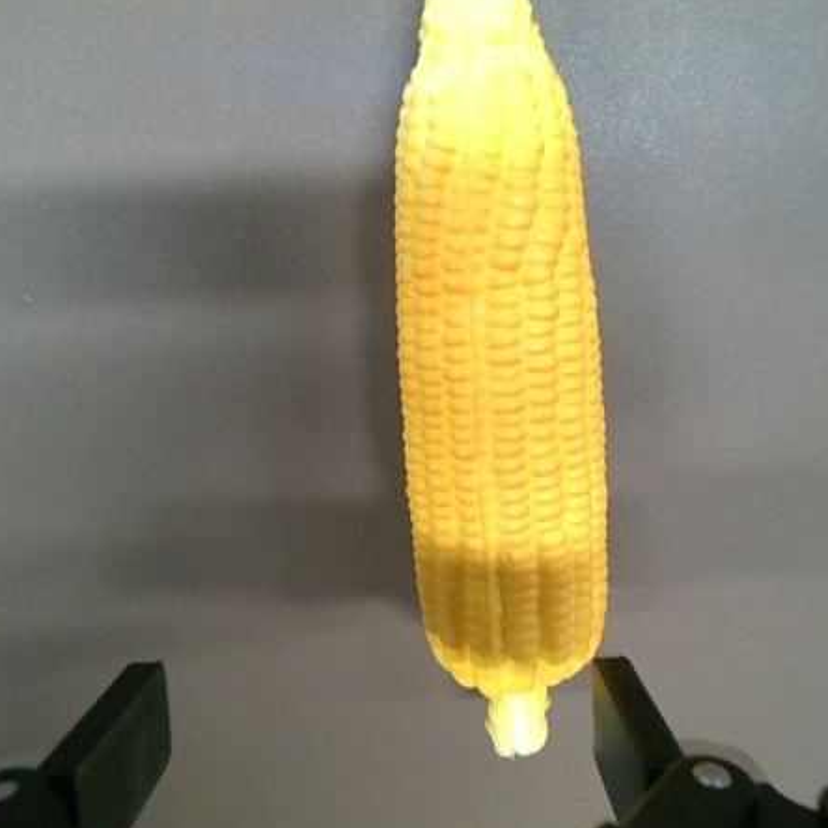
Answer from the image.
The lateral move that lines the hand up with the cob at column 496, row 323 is 2.5 centimeters to the right.
